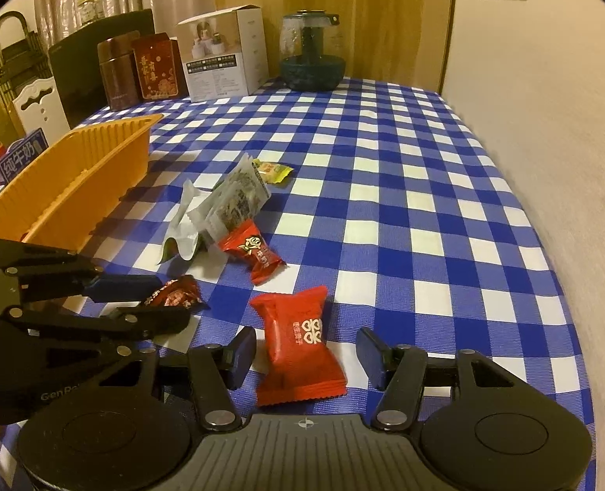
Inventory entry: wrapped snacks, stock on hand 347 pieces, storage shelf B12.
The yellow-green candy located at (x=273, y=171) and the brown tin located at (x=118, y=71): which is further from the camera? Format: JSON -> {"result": "brown tin"}
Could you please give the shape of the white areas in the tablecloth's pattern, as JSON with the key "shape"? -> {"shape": "square"}
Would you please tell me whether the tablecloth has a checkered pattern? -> Yes, it does.
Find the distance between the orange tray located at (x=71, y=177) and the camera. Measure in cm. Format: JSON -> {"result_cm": 33.7}
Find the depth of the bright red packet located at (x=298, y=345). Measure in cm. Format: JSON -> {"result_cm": 13.3}
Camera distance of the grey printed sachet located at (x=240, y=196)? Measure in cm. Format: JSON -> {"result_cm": 21.5}
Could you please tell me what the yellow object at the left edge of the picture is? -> It is a yellow plastic basket with ridged sides.
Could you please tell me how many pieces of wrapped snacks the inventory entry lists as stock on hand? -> The entry lists 347 pieces in stock.
